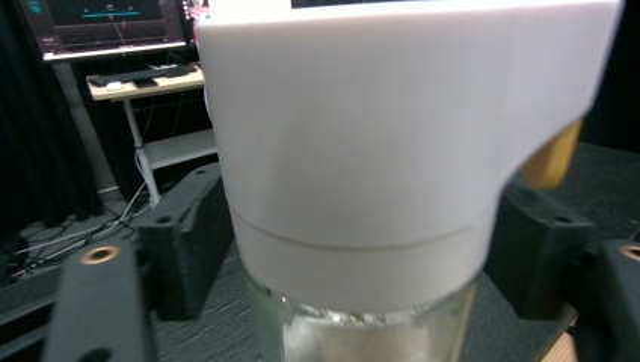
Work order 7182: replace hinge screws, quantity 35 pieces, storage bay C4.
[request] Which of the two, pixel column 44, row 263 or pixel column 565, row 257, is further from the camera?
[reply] pixel column 44, row 263
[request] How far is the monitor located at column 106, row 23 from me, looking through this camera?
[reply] 1.6 metres
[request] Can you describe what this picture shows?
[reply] A close-up of a white plastic top on a clear container between dark gripper fingers, with a desk and a screen in the background.
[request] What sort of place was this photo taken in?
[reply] An indoor room with a desk
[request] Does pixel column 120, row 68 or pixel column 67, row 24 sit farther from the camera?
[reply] pixel column 120, row 68
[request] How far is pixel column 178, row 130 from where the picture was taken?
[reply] 2.2 metres
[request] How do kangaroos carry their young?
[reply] Mother kangaroos carry their joeys in a pouch on their belly.
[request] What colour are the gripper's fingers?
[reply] Dark grey or black
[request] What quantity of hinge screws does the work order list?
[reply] 35 pieces
